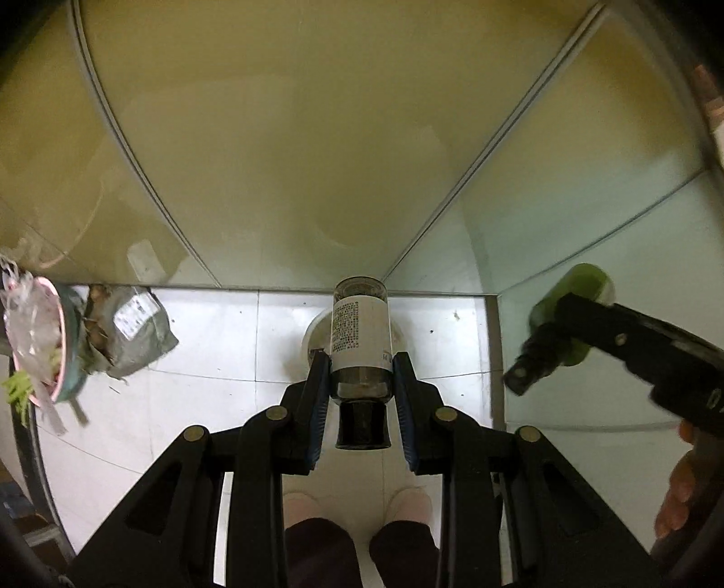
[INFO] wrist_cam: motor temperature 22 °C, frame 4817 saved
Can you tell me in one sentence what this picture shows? A black gripper holds a small labelled bottle above a white tiled floor, with a second black gripper and a green bottle off to the right.
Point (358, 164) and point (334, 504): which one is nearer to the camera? Point (358, 164)
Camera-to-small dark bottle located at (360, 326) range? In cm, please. Approx. 11.6 cm
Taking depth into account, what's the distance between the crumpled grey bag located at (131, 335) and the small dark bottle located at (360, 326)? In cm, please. Approx. 63.2 cm
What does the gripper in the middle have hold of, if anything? It is holding a small bottle with a white label and a black cap.
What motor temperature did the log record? 22 °C
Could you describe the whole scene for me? Seen from above, a black two-jawed gripper holds a small labelled bottle over a white tiled floor, with someone's feet and dark trouser legs below it. Glossy yellowish panels rise in front, and on the left are a basin with a clear plastic bag and some greenery beside a crumpled grey bag with a white label. On the right, a green bottle is at another black gripper, with part of a hand near the edge.
